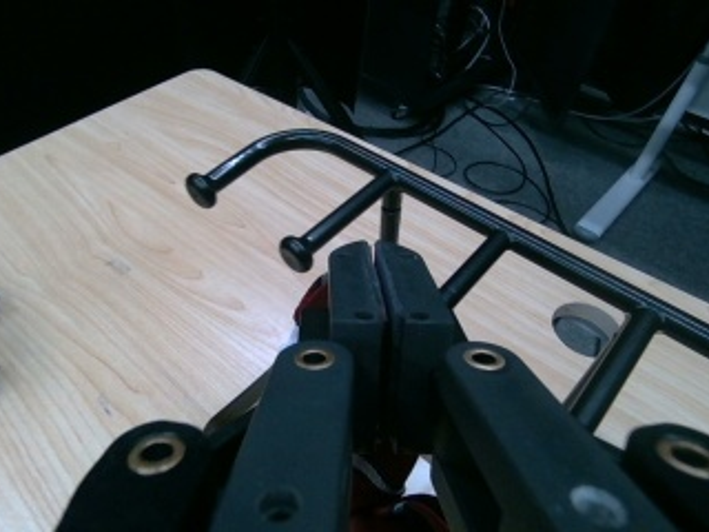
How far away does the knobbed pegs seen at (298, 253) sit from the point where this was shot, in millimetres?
about 137 mm
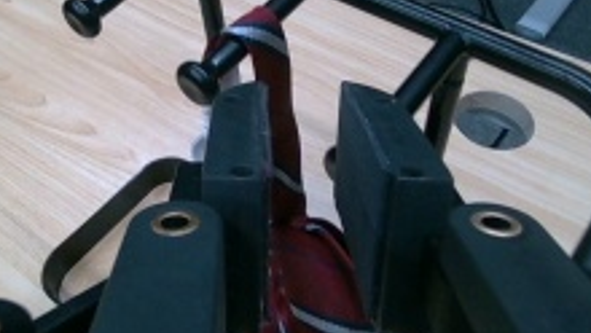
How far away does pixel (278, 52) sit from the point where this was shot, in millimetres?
about 154 mm
